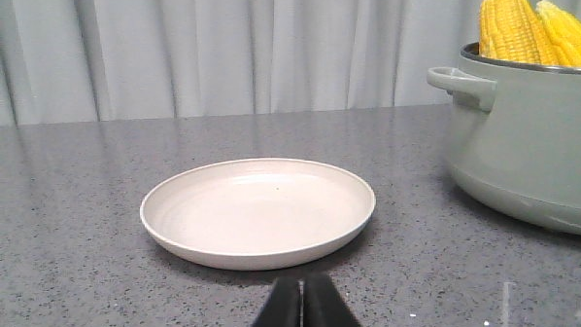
distance from fingertips to the electric pot: 310 millimeters
